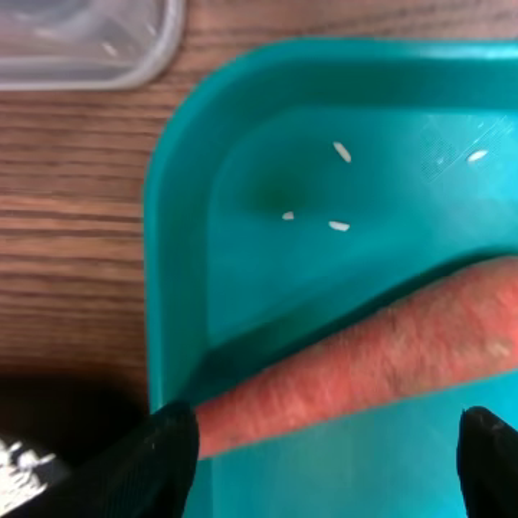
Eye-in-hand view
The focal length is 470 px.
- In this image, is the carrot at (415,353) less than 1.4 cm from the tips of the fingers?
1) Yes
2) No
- 2) No
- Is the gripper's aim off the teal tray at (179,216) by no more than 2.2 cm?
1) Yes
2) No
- 2) No
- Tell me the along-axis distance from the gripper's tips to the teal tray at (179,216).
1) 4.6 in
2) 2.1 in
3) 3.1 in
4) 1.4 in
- 2) 2.1 in
